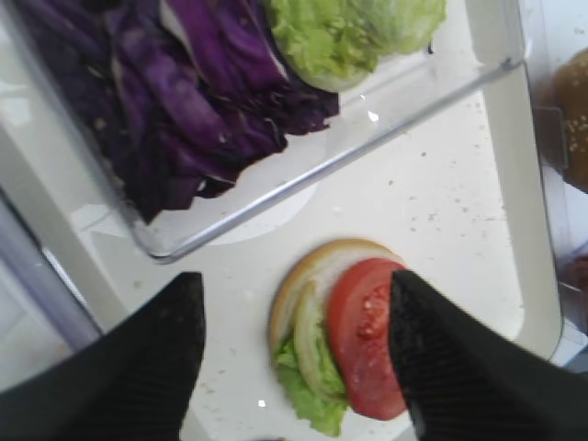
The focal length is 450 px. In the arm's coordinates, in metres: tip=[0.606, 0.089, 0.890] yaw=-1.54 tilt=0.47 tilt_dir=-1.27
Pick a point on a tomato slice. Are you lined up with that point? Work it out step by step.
Tomato slice: pixel (358, 308)
Spot straight below the gripper: (199, 210)
Offset right in the picture ≈ 0.069 m
Offset up in the picture ≈ -0.052 m
Picture right, in the arm's axes = (cos(yaw), sin(yaw)) = (cos(-1.54), sin(-1.54)) = (0.031, -1.000)
Picture up, in the arm's axes = (-sin(yaw), cos(yaw)) = (1.000, 0.031)
Move = offset right × picture right + offset up × picture up = 0.069 × (0.031, -1.000) + (-0.052) × (1.000, 0.031) = (-0.050, -0.071) m
Goal = tip + move = (0.606, 0.089) + (-0.050, -0.071) = (0.556, 0.018) m
Length of the move = √((-0.050)² + (-0.071)²) = 0.087 m
Lined up (within 0.02 m)? 0.087 ≥ 0.02, so no
